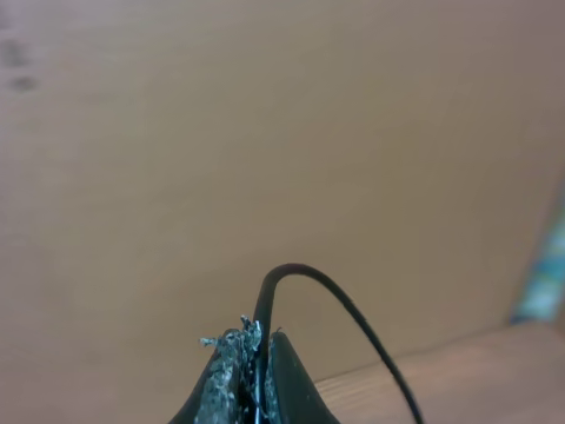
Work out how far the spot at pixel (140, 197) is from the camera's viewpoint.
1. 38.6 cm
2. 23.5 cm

1

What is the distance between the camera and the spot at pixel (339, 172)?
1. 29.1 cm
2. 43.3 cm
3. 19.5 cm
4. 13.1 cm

2

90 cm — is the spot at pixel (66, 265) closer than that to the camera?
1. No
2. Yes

2

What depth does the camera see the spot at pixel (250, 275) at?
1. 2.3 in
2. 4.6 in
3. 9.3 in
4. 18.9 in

4

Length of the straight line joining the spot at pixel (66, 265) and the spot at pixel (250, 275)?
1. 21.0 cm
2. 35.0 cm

1

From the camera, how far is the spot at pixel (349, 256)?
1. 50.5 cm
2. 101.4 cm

1

